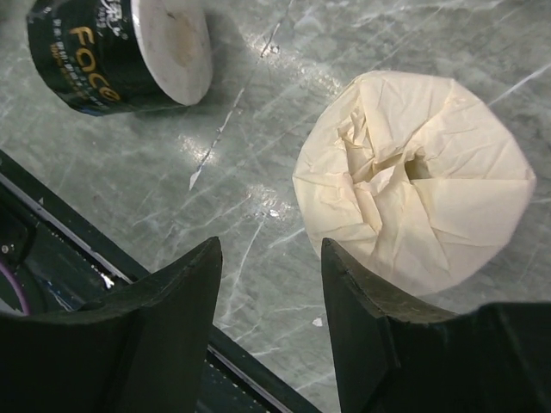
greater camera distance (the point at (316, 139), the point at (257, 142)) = The point at (257, 142)
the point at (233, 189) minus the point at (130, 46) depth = 9 centimeters
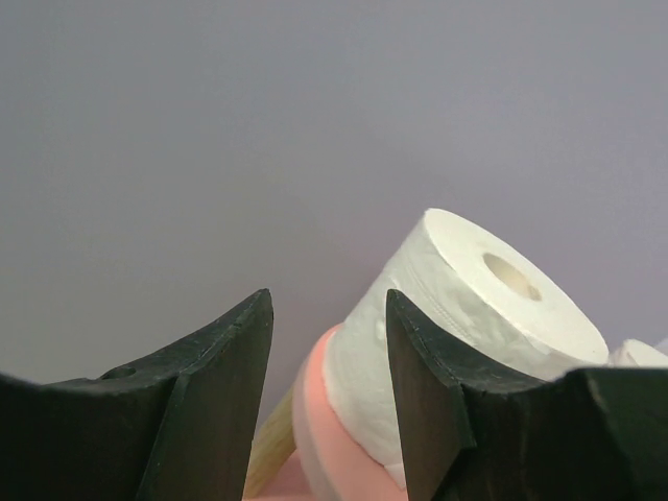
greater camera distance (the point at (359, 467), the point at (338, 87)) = The point at (338, 87)
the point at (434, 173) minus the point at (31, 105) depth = 8 centimeters
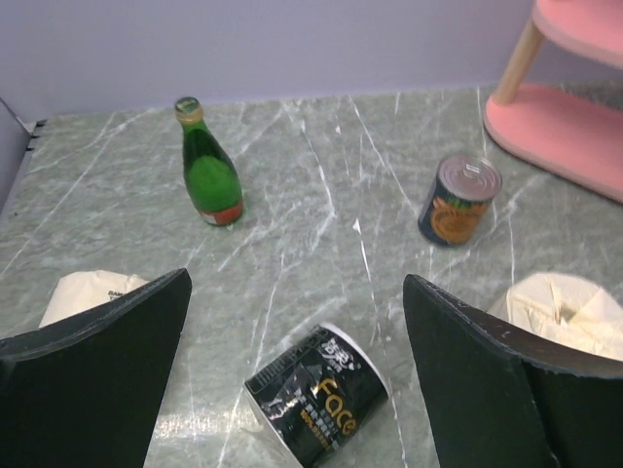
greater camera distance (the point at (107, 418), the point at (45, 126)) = The point at (45, 126)
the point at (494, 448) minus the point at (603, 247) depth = -44 centimeters
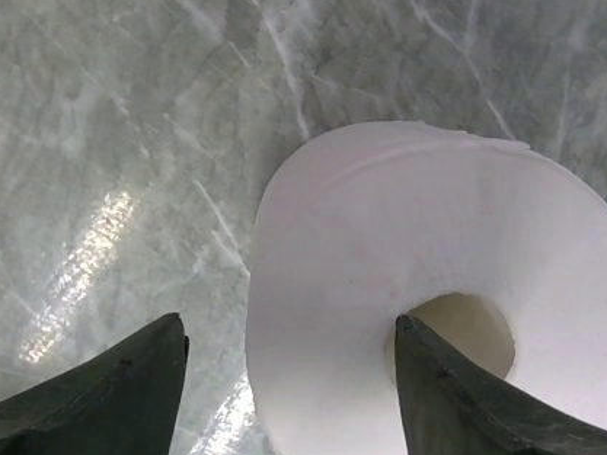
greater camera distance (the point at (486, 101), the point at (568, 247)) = The point at (486, 101)
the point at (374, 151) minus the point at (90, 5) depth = -8 centimeters
